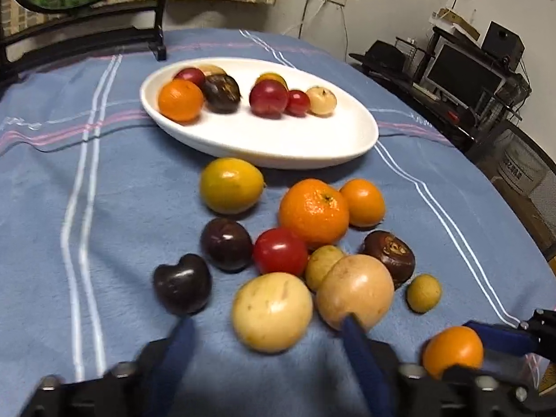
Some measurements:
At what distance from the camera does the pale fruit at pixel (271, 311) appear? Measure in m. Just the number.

0.115

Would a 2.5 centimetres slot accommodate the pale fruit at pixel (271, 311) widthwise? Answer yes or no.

No.

